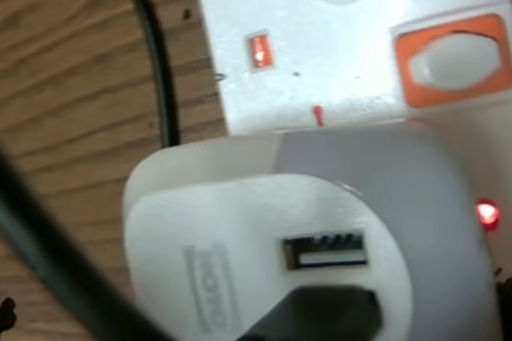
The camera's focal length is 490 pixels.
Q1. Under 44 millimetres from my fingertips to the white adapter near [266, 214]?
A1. yes

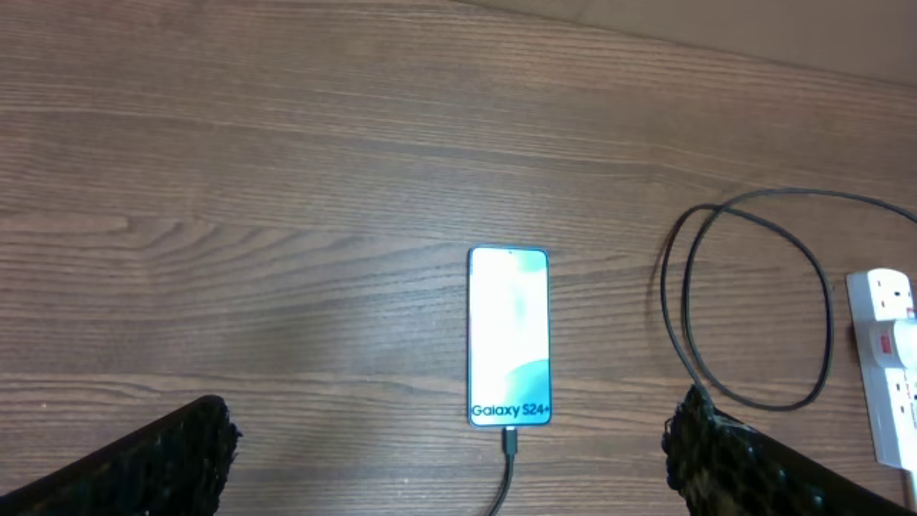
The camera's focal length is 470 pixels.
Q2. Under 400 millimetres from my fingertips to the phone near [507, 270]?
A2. yes

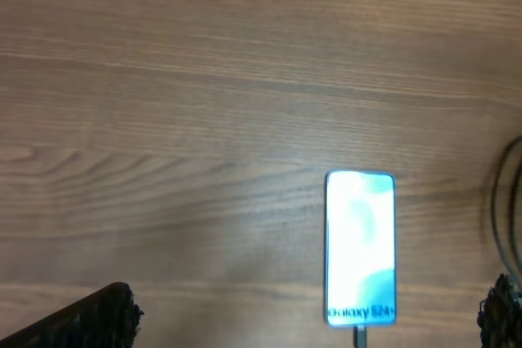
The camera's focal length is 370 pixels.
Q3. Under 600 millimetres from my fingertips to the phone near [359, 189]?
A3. yes

